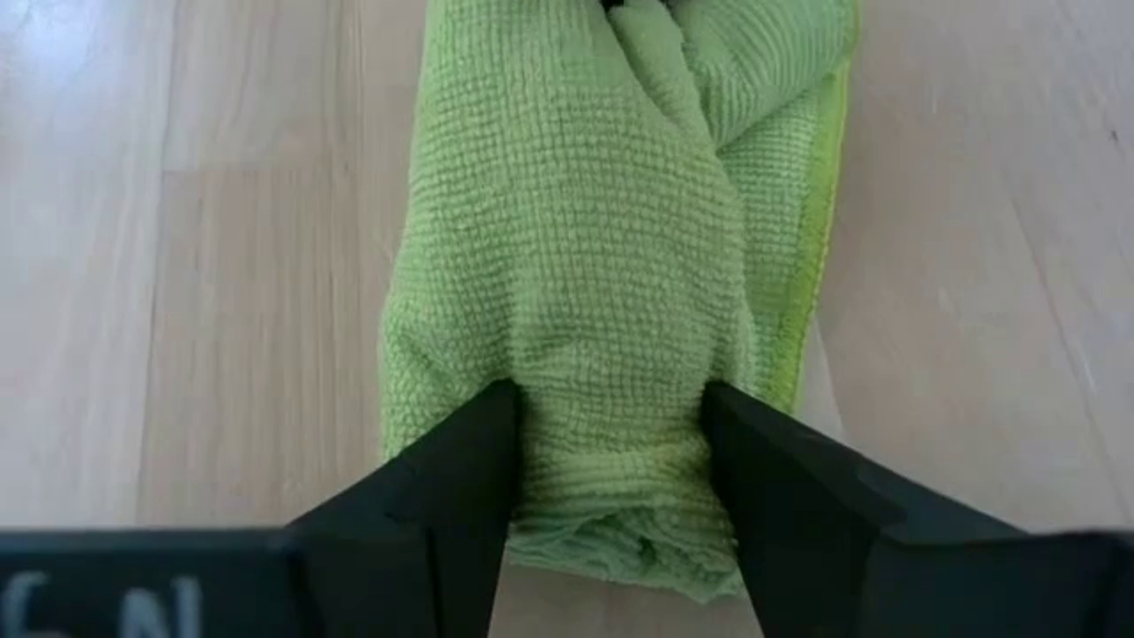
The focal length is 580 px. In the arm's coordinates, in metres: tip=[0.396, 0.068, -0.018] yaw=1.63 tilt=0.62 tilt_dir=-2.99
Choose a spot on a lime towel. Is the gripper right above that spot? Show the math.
Lime towel: at (585, 303)
Going straight down, the gripper lands at: (622, 419)
Gap right in the picture ≈ -0.007 m
Gap up in the picture ≈ 0.017 m
Picture right, in the arm's axes = (cos(yaw), sin(yaw)) = (cos(1.63), sin(1.63)) = (-0.059, 0.998)
Picture up, in the arm's axes = (-sin(yaw), cos(yaw)) = (-0.998, -0.059)
Move = gap right * picture right + gap up * picture up = -0.007 * (-0.059, 0.998) + 0.017 * (-0.998, -0.059) = (-0.017, -0.008) m
Target = tip + move = (0.396, 0.068) + (-0.017, -0.008) = (0.379, 0.060) m
Distance to move = sqrt((-0.017)^2 + (-0.008)^2) = 0.019 m
Lined up (within 0.02 m)? 0.019 < 0.02, so yes
